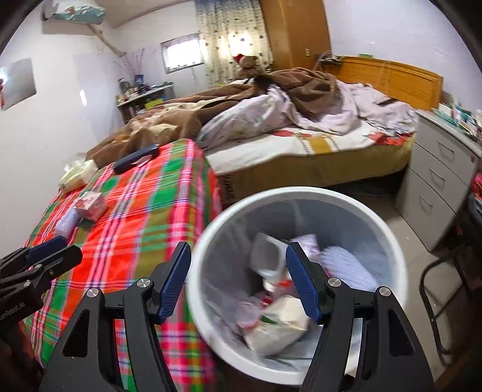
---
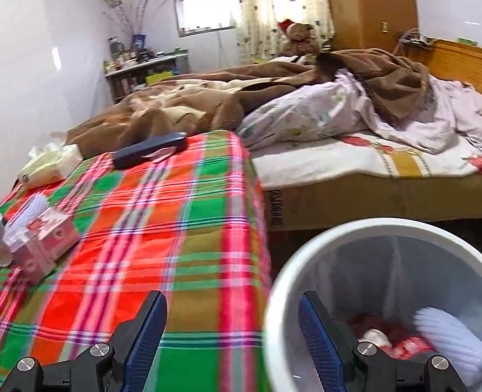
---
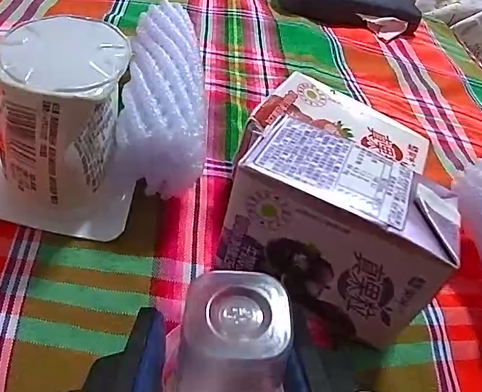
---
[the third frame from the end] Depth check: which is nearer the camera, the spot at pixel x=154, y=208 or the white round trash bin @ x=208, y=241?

the white round trash bin @ x=208, y=241

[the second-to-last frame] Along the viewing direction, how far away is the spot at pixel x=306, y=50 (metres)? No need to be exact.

2.24 metres

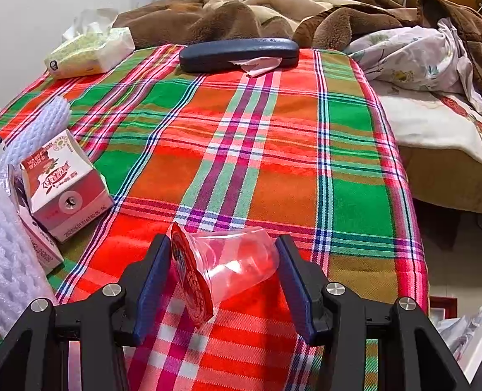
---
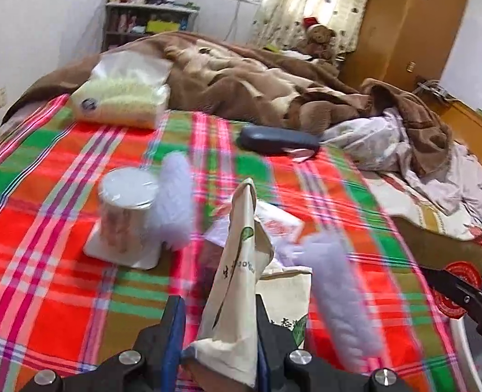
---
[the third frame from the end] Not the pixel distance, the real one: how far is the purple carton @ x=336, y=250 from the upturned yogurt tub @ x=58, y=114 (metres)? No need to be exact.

0.09 metres

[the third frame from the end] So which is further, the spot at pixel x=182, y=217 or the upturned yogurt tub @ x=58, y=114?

the spot at pixel x=182, y=217

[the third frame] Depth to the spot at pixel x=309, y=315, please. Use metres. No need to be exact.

0.15 metres

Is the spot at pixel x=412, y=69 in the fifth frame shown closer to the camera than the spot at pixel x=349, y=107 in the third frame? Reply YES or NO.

NO

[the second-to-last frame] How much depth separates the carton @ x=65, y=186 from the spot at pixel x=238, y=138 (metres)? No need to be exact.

0.07 metres

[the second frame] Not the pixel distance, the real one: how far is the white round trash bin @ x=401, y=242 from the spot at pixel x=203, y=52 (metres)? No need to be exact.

2.71 metres

